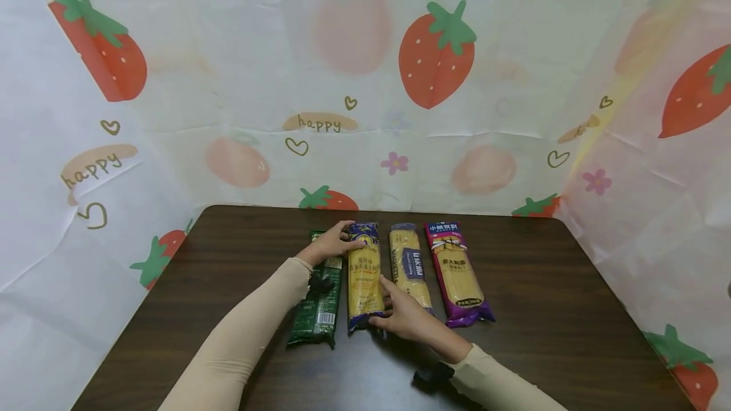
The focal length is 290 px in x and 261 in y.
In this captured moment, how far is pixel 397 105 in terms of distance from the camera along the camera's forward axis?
2.004 ft

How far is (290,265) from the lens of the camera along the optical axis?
52.2cm

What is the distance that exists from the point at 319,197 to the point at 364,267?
27.3cm

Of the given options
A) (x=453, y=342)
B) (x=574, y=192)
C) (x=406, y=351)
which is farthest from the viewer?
(x=574, y=192)

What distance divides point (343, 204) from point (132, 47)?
0.54 m

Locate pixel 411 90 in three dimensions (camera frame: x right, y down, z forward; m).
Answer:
(0.085, -0.254, 0.584)

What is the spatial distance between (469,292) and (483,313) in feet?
0.17

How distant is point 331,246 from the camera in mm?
619

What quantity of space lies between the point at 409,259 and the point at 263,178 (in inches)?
16.95

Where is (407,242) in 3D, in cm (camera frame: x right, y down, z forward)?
(9.2, 9.9, 70.8)

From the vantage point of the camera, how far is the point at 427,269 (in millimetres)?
698

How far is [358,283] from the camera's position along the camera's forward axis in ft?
2.00

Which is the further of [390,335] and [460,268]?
[460,268]

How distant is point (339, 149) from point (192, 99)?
320 millimetres

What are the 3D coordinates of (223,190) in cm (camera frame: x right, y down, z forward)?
(-39.3, -4.4, 79.0)

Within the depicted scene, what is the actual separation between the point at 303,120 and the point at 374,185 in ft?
0.84

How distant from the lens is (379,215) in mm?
882

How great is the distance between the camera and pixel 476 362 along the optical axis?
42.7cm

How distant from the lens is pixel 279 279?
49.3 centimetres

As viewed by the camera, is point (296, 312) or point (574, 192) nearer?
point (296, 312)

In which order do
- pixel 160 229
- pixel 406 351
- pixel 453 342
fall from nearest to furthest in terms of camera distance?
pixel 453 342 < pixel 406 351 < pixel 160 229

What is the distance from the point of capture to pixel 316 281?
56.4cm
